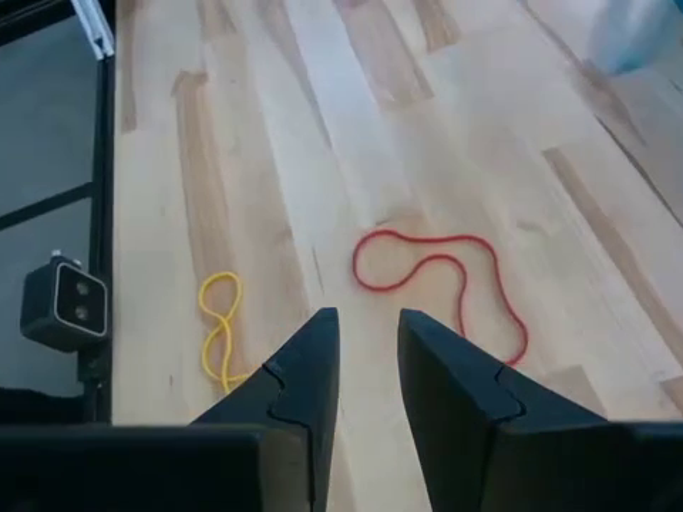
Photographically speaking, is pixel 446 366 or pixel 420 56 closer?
pixel 446 366

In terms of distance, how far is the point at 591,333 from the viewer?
0.252 meters

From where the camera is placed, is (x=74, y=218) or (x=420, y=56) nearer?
(x=420, y=56)

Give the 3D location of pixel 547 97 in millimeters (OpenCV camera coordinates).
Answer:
(146, -113, 332)

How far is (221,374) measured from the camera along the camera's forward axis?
28.6 centimetres

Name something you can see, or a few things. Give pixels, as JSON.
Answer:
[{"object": "yellow band", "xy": [222, 330]}, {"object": "red band", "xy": [464, 278]}]

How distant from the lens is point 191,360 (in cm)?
29.6

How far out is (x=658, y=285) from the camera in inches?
10.08

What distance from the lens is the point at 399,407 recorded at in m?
0.256

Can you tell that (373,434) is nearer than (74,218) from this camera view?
Yes

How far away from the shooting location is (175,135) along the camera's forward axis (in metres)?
0.400

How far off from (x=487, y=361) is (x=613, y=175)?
0.876 ft

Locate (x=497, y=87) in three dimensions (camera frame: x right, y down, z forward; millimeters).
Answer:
(116, -126, 346)

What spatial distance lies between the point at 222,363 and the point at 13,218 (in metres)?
1.715

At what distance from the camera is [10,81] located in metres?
2.033

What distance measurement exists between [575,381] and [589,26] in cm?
27.4

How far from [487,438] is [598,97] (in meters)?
0.331

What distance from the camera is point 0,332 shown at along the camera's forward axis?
4.498ft
